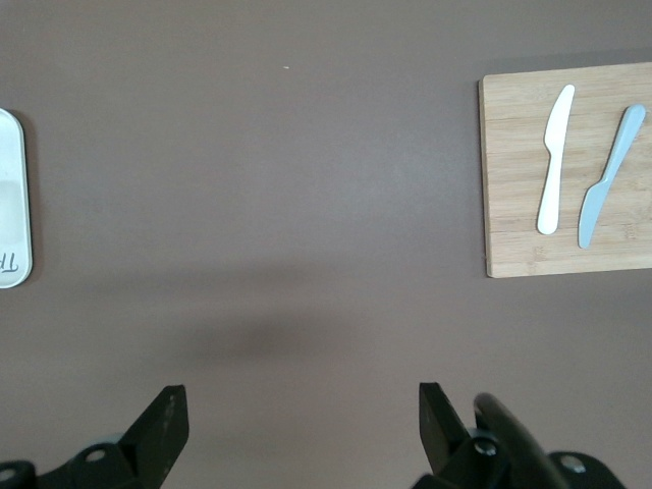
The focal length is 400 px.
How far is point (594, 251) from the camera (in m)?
0.464
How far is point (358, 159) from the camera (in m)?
0.475
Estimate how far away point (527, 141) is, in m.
0.455
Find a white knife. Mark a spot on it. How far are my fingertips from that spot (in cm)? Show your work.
Where the fingertips would meet: at (302, 389), depth ≈ 16.4 cm
White knife: at (557, 122), depth ≈ 45.3 cm
Forward = object depth - fingertip depth = 45.3 - 16.4 = 28.9 cm
Right of the fingertips ≈ 27.6 cm
Down from the fingertips ≈ -20.3 cm
Straight-line distance = √(forward² + right² + down²) = √(28.9² + 27.6² + (-20.3)²) = 44.8 cm
